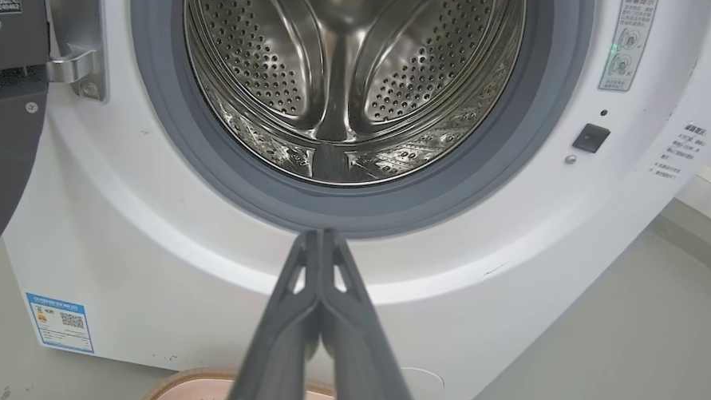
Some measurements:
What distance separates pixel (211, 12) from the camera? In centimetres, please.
63.1 centimetres
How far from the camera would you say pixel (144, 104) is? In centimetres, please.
31.3 centimetres
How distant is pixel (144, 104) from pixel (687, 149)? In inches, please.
17.4 inches
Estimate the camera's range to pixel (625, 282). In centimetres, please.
108.8 centimetres
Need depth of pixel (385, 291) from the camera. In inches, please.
17.0 inches
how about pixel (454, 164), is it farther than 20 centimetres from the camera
Yes
